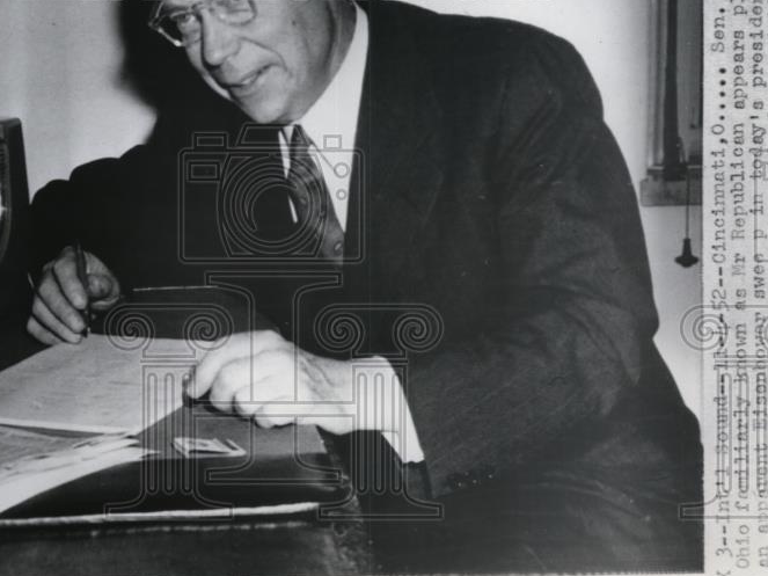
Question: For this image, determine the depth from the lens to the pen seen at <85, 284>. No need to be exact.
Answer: about 1.4 m

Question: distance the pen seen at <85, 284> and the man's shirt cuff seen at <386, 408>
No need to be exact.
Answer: about 0.3 m

